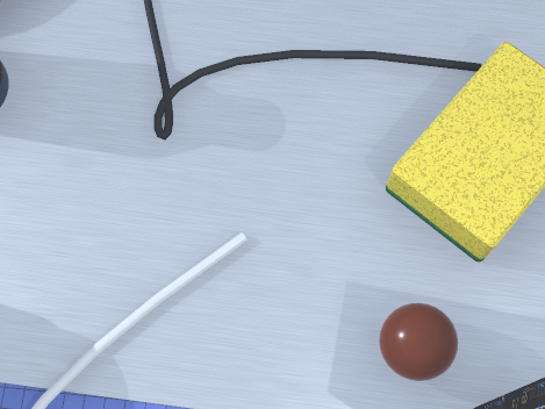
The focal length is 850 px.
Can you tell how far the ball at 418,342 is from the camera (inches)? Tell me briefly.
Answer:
Roughly 17.9 in from the viewpoint.
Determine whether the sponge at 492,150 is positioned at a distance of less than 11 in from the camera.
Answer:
nope
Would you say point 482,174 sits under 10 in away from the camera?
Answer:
nope
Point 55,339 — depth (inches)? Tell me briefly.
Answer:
Around 19.6 in.
